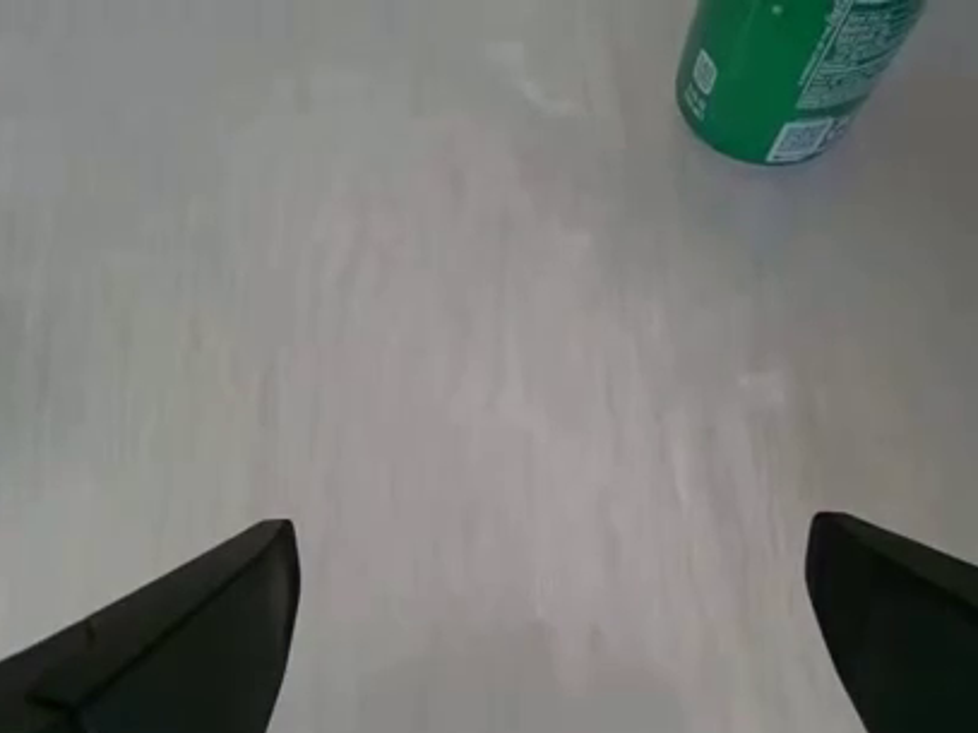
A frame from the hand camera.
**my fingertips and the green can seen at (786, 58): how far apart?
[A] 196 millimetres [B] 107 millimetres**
A

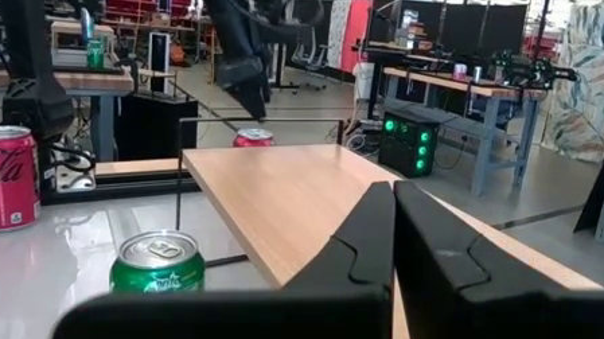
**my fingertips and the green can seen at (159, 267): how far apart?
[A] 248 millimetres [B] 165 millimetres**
A

